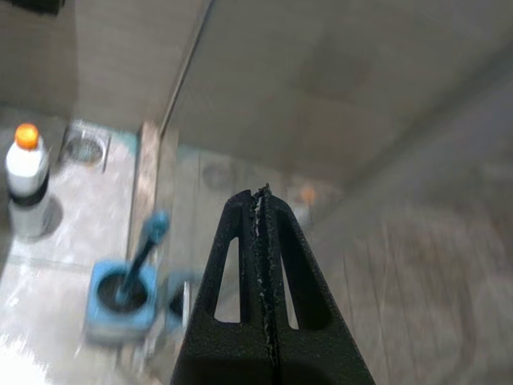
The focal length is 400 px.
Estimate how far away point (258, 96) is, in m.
0.851
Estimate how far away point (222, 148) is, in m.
0.993
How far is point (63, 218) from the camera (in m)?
0.819
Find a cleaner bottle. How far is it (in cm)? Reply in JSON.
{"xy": [28, 156], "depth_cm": 59.7}
